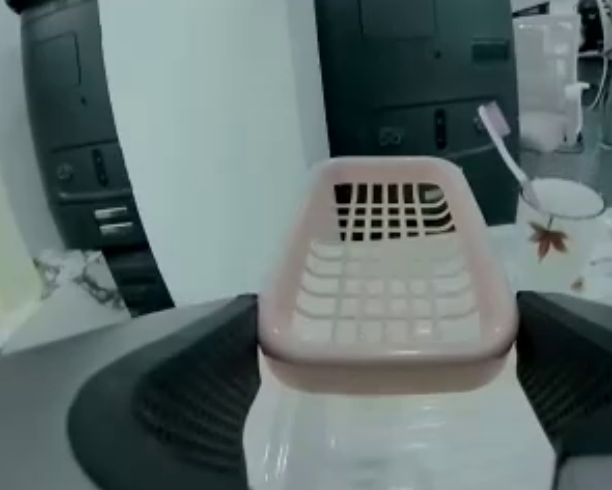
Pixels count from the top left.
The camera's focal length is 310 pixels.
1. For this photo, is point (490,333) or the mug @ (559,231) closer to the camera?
Point (490,333)
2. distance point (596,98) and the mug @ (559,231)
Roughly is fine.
About 258 centimetres
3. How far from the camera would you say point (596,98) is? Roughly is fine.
About 153 centimetres
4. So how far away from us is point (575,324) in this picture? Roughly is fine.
About 5 centimetres
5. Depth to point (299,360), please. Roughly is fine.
About 8 centimetres
